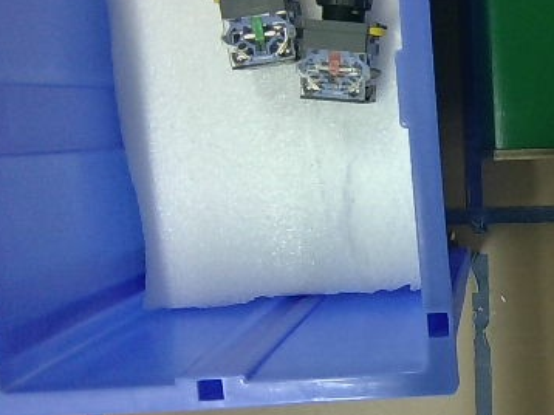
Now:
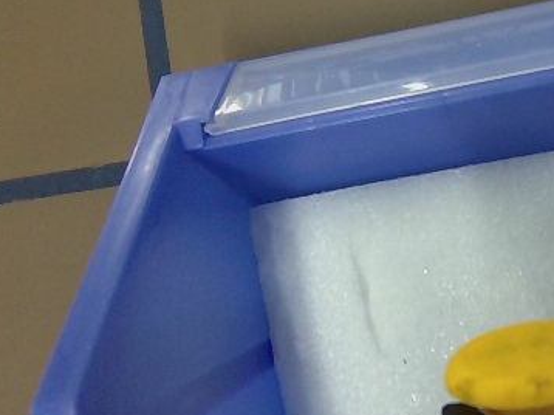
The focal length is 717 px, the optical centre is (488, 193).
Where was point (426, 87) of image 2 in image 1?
out of view
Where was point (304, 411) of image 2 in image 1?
out of view
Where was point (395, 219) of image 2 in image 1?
out of view
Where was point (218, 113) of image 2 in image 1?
out of view
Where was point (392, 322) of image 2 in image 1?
out of view
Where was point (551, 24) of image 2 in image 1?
out of view
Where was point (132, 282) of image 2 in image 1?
out of view
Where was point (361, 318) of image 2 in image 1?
out of view
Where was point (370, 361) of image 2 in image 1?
out of view
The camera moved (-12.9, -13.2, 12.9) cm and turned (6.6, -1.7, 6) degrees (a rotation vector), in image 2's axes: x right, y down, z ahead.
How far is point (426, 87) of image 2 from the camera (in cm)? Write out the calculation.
Same point in image 1: out of view, so can't triangulate
Depth ≈ 23.5 cm
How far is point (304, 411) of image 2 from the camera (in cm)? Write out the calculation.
Same point in image 1: out of view, so can't triangulate
Depth ≈ 27.7 cm
